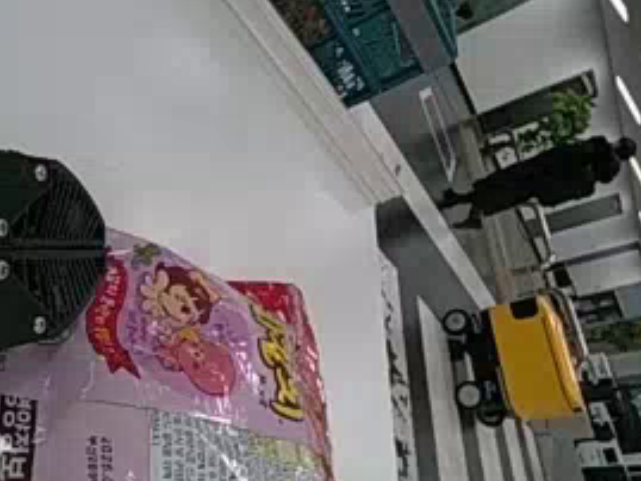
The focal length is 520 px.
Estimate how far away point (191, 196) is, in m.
0.35
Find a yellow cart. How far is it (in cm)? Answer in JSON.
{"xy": [523, 344], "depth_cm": 337.4}
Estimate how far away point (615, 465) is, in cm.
724.9
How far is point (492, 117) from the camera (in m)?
10.07
